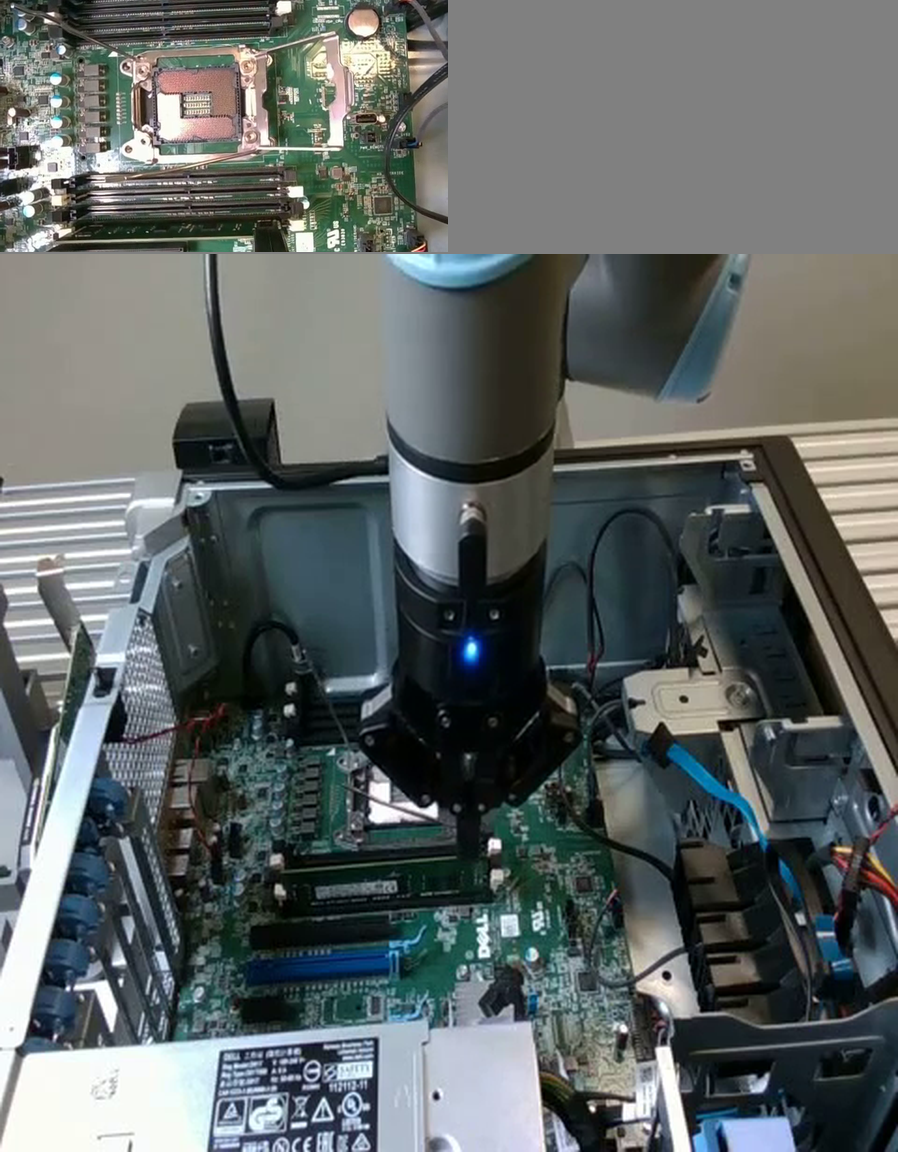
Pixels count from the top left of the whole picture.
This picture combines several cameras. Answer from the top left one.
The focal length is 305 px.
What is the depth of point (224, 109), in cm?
20.3
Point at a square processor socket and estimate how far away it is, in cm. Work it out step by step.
Location: (197, 102)
Opposite edges: (153, 105), (239, 102)
Apparent size = sqrt((239 - 153)^2 + (105 - 102)^2) = 86 px
Real size ≈ 5.7 cm
Depth = focal length * real size / apparent size = 305 * 5.7 / 86 = 20.2 cm
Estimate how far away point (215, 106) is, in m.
0.20
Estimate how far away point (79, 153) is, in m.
0.21
